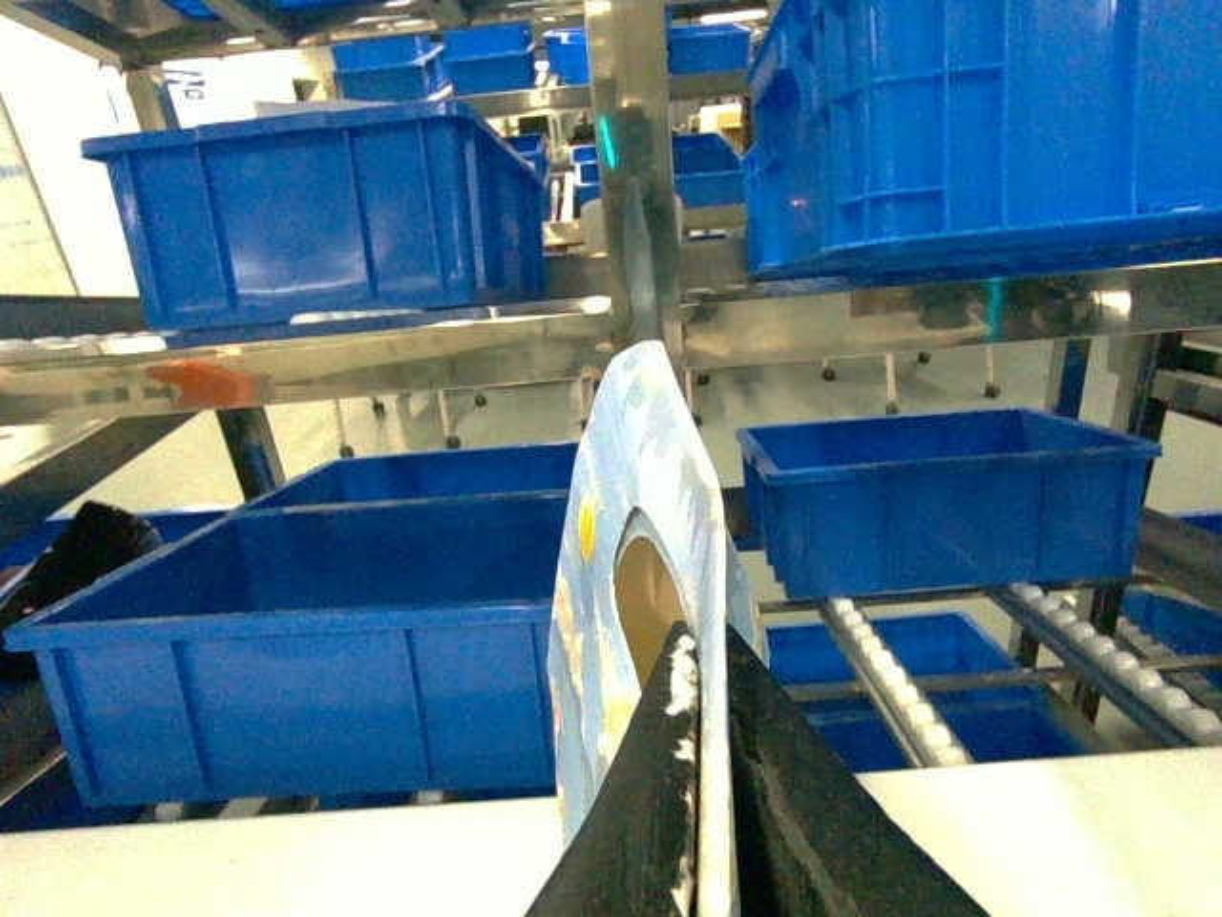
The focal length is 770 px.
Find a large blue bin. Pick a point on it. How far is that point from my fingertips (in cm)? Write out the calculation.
Where the fingertips would meet: pixel (693, 644), depth ≈ 10.0 cm
Large blue bin: pixel (260, 220), depth ≈ 69.5 cm
Forward = object depth - fingertip depth = 69.5 - 10.0 = 59.5 cm
Right of the fingertips ≈ -34.1 cm
Down from the fingertips ≈ -25.0 cm
Straight-line distance = √(forward² + right² + down²) = √(59.5² + (-34.1)² + (-25.0)²) = 73.0 cm
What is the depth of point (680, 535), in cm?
10.9
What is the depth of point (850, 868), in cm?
6.1
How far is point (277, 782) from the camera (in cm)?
63.6
